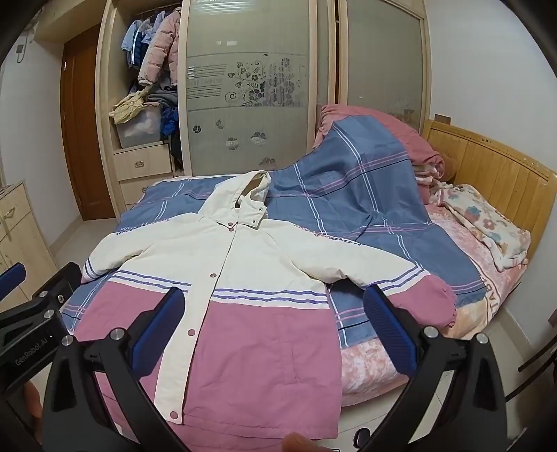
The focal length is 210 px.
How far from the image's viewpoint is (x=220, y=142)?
117.0 cm

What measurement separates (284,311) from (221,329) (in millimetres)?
126

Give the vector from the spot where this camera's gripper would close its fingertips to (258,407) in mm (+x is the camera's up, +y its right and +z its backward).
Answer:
(-232, -26, -107)

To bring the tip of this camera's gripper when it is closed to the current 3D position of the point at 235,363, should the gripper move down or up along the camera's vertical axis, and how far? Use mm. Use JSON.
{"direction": "down", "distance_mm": 184}

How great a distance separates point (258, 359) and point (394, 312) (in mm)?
297

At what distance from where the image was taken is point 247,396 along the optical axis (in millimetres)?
250

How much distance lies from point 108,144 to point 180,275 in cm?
123.1

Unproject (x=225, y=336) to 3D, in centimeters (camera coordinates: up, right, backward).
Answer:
(-19.1, -8.7, -33.5)

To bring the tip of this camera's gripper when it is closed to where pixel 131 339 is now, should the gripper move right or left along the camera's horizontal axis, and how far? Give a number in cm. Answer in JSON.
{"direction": "left", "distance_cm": 5.5}

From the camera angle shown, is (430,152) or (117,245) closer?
(117,245)

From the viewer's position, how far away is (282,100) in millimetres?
1106

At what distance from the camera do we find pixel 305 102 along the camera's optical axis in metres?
1.131

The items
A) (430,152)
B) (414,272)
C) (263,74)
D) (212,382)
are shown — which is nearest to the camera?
(212,382)

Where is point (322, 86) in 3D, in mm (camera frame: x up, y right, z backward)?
(882, 296, -1107)

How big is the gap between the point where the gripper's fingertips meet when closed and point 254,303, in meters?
0.302

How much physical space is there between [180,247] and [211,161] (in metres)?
0.823

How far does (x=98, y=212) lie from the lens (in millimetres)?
1647

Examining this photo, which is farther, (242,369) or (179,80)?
(179,80)

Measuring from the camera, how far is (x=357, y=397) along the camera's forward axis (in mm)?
309

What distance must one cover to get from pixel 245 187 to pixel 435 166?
95.0 centimetres

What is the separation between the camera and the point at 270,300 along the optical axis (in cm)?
41.3

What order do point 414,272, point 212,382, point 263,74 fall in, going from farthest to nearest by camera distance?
point 263,74
point 414,272
point 212,382

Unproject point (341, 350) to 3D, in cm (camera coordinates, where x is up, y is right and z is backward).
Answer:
(-23.2, 12.3, -34.1)

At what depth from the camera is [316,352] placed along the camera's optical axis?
0.318 metres

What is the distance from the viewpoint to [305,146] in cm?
128.3

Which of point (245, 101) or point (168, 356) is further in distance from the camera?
point (245, 101)

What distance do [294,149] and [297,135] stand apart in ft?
0.316
